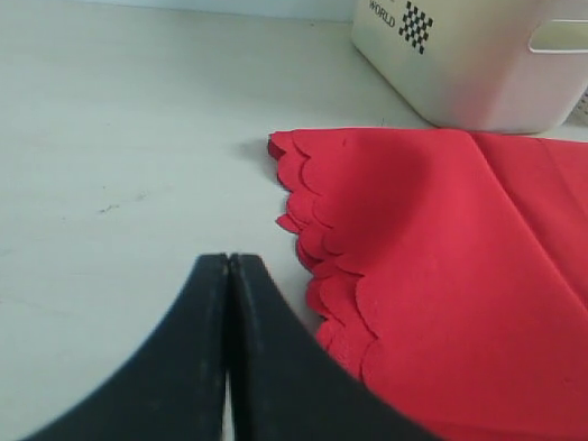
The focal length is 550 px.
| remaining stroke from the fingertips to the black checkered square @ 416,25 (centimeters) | 41.2 |
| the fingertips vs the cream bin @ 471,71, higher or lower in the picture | lower |
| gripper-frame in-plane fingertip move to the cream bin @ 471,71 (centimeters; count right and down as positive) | 20.1, 3.1 |
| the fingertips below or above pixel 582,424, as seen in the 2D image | above |
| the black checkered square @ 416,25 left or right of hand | right |
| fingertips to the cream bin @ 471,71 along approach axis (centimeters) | 35.3 |
